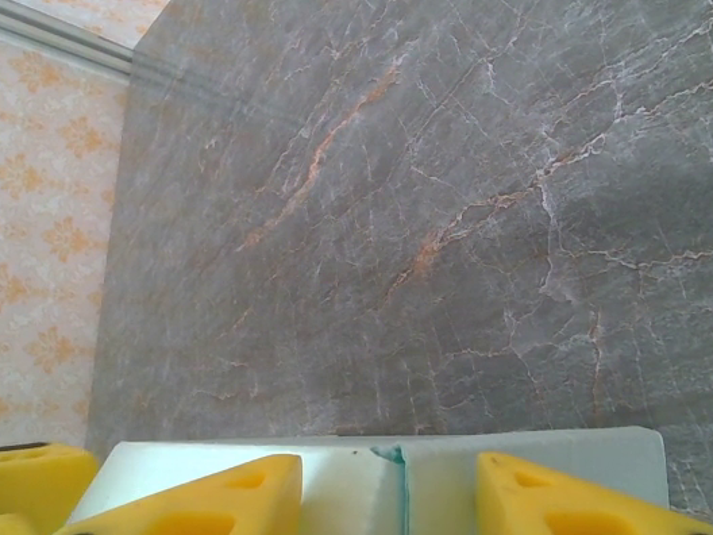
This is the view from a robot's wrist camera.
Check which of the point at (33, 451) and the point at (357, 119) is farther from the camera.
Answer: the point at (357, 119)
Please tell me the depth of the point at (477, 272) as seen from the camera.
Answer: about 0.205 m
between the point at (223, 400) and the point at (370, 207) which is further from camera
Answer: the point at (223, 400)
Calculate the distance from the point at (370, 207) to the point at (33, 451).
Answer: about 0.184 m
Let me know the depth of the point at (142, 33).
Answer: about 0.712 m
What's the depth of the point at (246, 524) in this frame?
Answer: about 0.067 m
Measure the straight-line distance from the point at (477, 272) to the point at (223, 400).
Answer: about 0.227 m
